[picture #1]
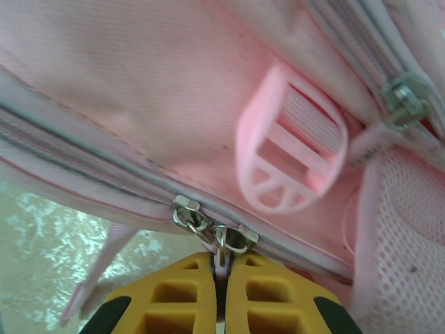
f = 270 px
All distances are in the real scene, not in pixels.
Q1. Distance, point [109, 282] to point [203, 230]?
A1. 15.6 cm

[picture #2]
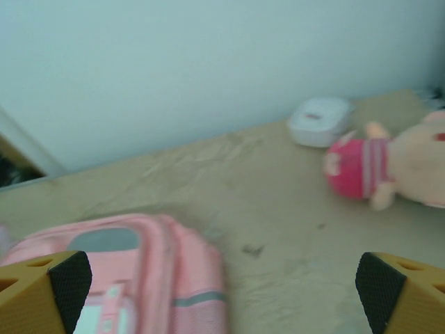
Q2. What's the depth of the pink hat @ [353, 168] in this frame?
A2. 34.3 cm

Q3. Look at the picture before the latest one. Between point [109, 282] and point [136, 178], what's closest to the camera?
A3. Point [136, 178]

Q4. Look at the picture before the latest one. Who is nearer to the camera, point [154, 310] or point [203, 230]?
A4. Point [154, 310]

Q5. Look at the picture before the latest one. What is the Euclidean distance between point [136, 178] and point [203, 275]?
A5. 3.5 cm

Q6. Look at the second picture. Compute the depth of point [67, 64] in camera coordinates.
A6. 50.6 cm

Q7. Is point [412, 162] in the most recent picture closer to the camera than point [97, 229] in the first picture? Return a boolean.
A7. False

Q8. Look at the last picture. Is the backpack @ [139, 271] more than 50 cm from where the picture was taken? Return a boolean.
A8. False

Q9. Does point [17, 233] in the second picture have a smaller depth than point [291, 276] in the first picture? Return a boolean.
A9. False

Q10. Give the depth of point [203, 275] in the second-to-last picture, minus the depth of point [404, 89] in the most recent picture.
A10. -46.8 cm

